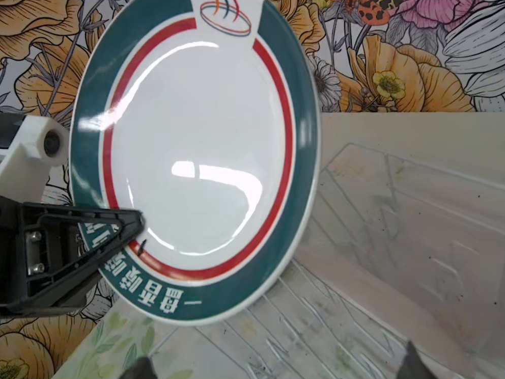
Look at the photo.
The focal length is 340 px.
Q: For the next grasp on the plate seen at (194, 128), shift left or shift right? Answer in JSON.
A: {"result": "left"}
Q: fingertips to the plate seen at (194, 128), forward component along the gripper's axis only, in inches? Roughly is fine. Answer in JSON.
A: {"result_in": 6}
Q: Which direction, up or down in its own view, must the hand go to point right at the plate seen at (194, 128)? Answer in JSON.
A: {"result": "up"}
